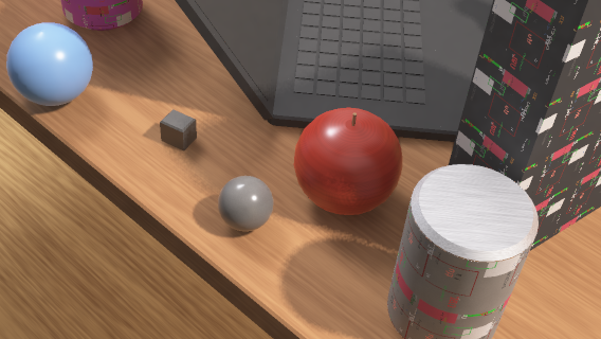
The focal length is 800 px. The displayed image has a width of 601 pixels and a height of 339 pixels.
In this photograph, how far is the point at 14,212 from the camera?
1.714 metres

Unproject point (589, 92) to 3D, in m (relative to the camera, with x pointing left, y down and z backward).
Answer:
(-0.169, -0.045, -0.468)

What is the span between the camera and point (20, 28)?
731mm

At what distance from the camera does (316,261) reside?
0.568 m

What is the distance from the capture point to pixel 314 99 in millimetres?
669

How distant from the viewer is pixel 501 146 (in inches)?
19.41

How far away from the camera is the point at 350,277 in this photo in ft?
1.837

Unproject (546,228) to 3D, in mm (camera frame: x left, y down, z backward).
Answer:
(-176, 42, -574)

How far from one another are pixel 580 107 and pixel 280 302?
22.9cm

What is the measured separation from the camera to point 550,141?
0.479 m

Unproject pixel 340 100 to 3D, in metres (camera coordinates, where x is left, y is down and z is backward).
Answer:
(-0.033, -0.058, -0.670)

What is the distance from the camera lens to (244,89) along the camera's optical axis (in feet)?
2.074

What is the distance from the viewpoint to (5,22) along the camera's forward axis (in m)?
0.735

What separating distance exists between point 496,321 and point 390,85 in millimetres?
251
